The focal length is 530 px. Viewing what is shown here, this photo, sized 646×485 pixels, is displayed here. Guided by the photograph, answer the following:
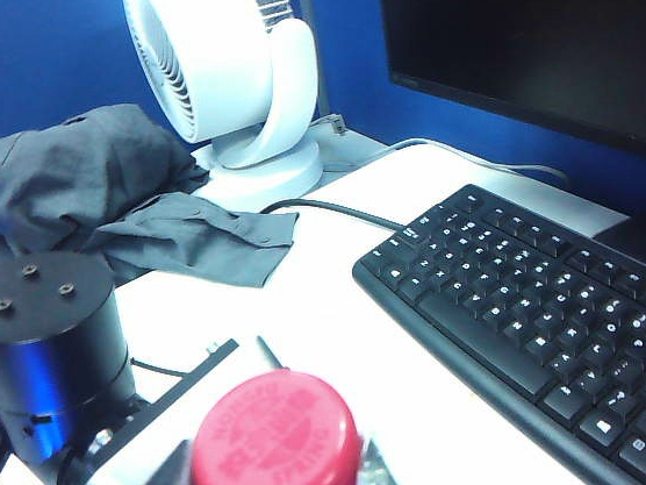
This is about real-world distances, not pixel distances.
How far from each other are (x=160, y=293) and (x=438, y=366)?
270 mm

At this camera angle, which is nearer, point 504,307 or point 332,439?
point 332,439

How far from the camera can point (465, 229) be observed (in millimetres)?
456

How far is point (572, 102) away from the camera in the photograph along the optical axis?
33.7 centimetres

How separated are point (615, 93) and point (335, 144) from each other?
527mm

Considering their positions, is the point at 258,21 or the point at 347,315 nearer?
the point at 347,315

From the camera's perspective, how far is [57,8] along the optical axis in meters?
0.640

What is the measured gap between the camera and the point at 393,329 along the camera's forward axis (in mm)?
420

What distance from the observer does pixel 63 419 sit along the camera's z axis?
23.1cm

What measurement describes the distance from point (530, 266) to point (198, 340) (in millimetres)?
274

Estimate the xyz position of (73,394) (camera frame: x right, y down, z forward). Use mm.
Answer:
(-105, 64, 225)

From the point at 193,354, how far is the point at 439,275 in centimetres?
21.1

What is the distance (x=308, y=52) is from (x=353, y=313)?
0.308 meters

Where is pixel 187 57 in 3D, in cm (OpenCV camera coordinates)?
(-13.7, -18.7, 53.6)

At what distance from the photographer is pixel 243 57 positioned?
561mm

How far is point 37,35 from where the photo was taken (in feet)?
2.097

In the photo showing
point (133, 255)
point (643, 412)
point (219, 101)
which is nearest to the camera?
point (643, 412)

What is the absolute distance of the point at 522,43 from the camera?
0.348 metres

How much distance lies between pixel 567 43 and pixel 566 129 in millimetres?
56

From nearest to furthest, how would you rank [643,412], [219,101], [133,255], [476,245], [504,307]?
[643,412] < [504,307] < [476,245] < [133,255] < [219,101]

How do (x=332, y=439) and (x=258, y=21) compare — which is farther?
(x=258, y=21)

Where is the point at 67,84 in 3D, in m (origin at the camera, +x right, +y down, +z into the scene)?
(-0.326, -0.202, 0.680)

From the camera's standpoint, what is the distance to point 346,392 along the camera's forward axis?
0.379 m
